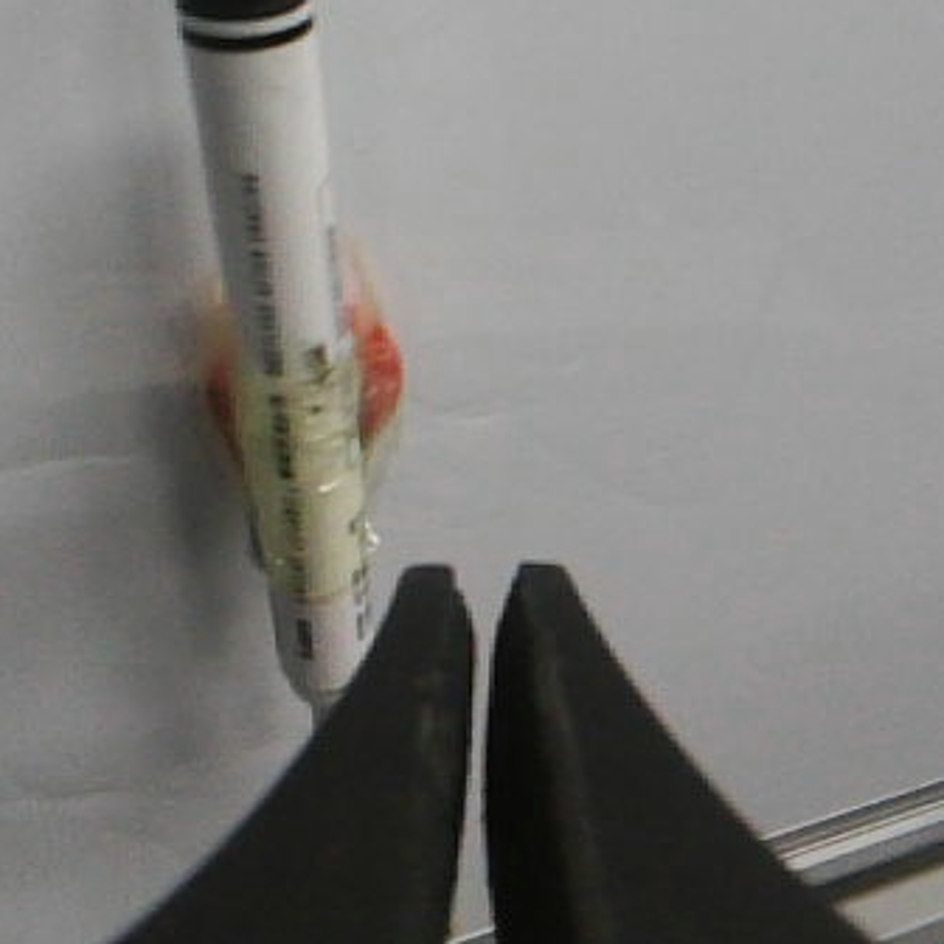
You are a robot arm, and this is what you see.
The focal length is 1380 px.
I want to know how far the marker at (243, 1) is from the camera. (in mm) Number only.

156

Need to align with the marker: what's my horizontal and vertical correction in mm?

left by 27, up by 45

Left or right: which way must the jaws travel to line up with the whiteboard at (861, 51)?

right

